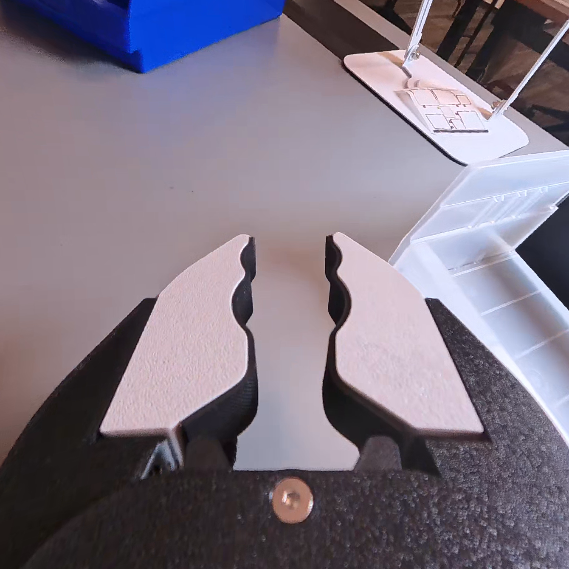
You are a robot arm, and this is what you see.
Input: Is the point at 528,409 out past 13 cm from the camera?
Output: No.
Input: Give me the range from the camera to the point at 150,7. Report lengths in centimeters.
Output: The camera is 26.2 cm from the point at 150,7.
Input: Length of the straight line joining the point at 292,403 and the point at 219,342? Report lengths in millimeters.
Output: 122 mm or so.
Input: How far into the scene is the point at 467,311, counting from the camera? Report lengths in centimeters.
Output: Estimated at 18.6 cm.
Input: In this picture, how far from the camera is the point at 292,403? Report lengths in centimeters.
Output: I'd estimate 19.2 cm.
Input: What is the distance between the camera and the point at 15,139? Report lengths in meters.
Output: Maybe 0.242 m.
